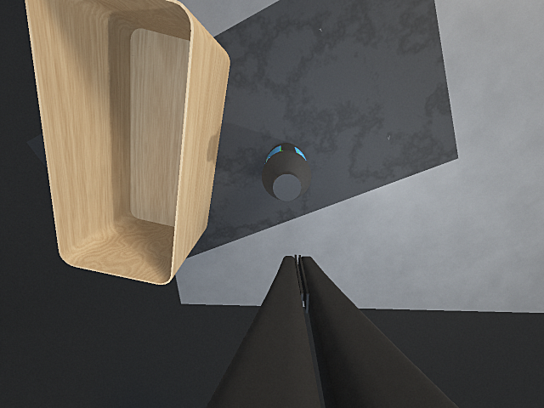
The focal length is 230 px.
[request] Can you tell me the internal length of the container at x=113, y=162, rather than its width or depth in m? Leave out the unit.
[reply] 0.298
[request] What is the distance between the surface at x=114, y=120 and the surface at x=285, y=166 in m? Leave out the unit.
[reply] 0.260
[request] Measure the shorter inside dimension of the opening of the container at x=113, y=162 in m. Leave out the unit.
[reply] 0.139
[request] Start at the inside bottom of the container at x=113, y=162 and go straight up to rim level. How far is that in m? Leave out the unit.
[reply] 0.141
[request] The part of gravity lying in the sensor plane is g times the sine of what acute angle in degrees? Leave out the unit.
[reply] 21
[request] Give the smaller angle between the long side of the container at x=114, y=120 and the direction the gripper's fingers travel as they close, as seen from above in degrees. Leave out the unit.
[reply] 77
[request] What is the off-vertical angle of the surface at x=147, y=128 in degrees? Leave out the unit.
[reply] 90
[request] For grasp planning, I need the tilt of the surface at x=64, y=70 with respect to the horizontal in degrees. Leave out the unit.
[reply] 90
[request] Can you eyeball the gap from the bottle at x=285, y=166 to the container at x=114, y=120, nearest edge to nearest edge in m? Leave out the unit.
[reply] 0.081
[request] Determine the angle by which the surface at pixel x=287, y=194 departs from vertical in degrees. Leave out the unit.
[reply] 90
